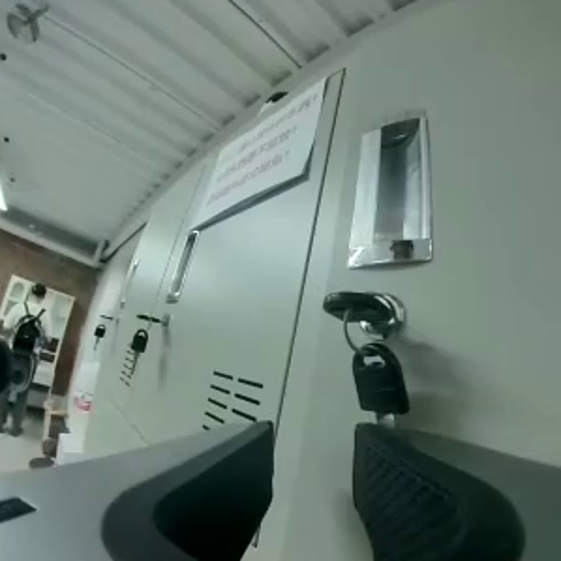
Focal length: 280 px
Please work out how wide the key is. Measure in centimeters. Number only. Answer: 2.0
Pick the farther one: the key or the handle. Answer: handle
